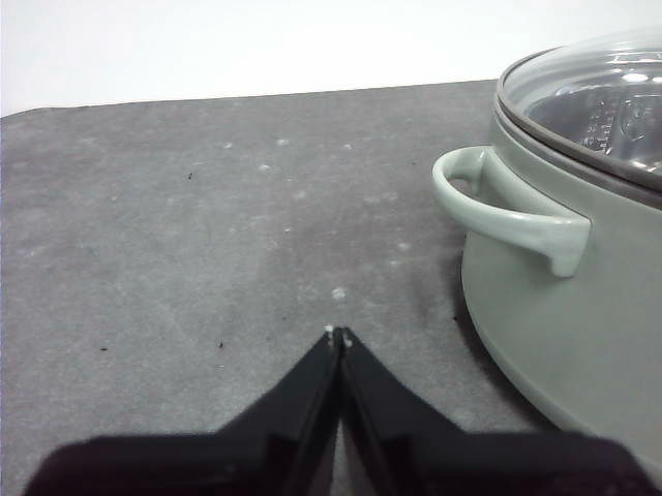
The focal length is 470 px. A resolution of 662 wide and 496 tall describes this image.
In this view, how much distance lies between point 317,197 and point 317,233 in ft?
0.203

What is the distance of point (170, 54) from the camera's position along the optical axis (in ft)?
2.251

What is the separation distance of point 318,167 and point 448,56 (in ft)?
1.195

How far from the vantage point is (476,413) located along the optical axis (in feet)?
0.787

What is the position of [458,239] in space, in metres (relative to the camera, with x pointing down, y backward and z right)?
(-0.007, -0.370, 0.094)

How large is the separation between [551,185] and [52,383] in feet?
0.913

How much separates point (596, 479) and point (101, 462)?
55mm

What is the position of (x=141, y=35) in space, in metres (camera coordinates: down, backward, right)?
(-0.302, -0.669, -0.280)

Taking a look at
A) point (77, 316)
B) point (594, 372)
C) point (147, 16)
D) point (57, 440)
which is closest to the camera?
point (594, 372)

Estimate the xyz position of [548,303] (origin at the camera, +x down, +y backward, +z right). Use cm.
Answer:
(2.2, -18.9, 8.4)

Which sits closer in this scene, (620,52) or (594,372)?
(594,372)

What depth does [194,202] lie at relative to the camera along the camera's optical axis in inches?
17.48

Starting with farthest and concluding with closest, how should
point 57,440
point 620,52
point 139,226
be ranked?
1. point 139,226
2. point 620,52
3. point 57,440

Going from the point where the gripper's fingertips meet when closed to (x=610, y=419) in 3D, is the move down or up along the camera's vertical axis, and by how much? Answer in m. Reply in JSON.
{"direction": "down", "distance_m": 0.039}

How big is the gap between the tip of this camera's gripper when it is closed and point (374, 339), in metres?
0.158

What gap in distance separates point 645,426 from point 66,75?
79.1cm

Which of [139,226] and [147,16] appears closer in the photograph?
[139,226]

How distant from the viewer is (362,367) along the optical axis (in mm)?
105

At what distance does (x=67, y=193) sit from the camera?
0.471 m

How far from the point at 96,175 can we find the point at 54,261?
0.164 metres

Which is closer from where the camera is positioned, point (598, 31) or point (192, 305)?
point (192, 305)

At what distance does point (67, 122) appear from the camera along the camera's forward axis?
2.157 ft

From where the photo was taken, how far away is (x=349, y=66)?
2.364 ft

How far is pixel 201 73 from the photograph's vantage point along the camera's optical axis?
70.5 centimetres

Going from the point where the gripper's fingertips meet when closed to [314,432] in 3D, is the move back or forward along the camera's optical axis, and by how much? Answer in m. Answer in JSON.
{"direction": "back", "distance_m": 0.044}

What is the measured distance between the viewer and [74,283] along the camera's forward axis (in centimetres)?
34.6

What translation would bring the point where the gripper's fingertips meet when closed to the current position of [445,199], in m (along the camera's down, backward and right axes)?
(-0.046, -0.048, 0.041)
